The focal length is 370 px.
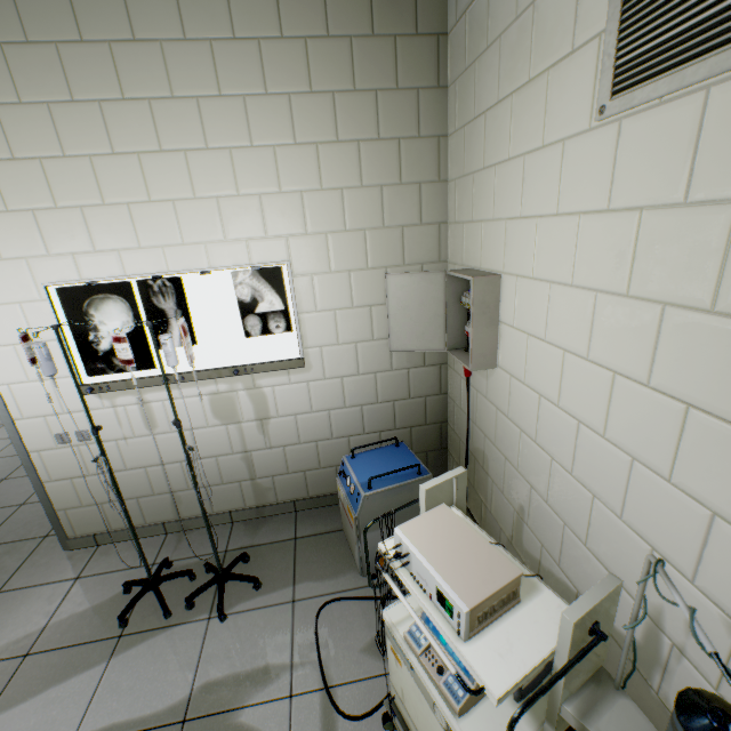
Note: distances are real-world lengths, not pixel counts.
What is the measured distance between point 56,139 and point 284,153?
1203 mm

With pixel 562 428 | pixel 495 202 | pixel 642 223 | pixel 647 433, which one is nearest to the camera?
pixel 642 223

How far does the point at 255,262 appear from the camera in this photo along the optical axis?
232 centimetres

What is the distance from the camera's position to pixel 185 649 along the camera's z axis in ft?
6.68

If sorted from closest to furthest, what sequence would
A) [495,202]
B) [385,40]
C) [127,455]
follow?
[495,202]
[385,40]
[127,455]

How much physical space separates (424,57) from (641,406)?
219 cm

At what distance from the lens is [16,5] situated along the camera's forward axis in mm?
1771

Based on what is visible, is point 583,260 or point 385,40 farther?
point 385,40

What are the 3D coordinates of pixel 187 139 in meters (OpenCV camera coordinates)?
(-1.00, -1.27, 2.06)

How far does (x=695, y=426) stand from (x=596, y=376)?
0.35 metres

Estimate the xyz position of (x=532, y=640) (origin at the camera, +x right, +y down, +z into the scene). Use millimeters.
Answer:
(455, 747, 994)

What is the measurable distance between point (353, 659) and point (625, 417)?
71.0 inches

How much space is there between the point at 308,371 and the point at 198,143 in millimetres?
1515

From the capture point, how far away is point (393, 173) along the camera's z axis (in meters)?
2.28

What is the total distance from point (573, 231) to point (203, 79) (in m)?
2.05

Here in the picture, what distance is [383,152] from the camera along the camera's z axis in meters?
2.23

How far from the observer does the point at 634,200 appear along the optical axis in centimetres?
105

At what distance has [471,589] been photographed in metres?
1.01

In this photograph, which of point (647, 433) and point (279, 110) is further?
point (279, 110)

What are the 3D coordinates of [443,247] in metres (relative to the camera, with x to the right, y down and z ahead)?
(0.53, -0.80, 2.48)

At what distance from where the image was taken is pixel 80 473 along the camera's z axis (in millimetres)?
2609

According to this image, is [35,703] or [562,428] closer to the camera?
[562,428]

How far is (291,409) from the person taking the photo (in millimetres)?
2699
